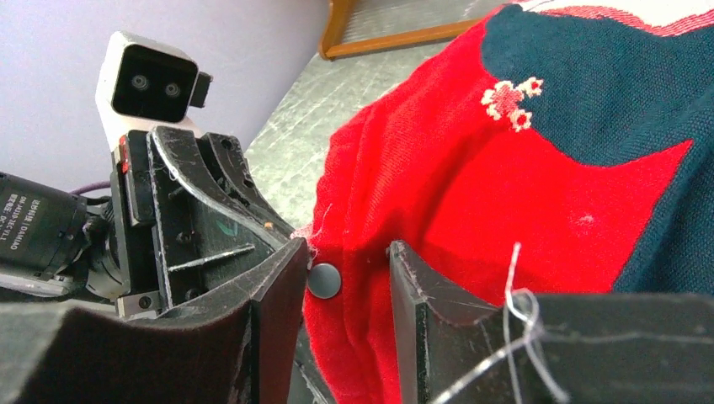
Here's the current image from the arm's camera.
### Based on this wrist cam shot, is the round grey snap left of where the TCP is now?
Yes

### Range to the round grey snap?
About 6.1 inches

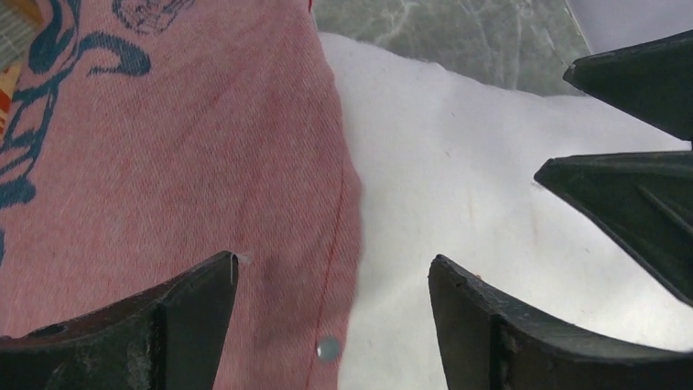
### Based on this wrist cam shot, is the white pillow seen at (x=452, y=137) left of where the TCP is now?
No

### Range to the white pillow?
About 9.6 inches

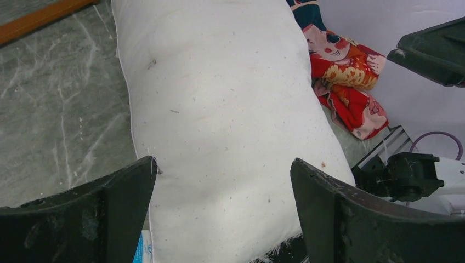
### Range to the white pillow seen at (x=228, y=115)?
About 10.3 inches

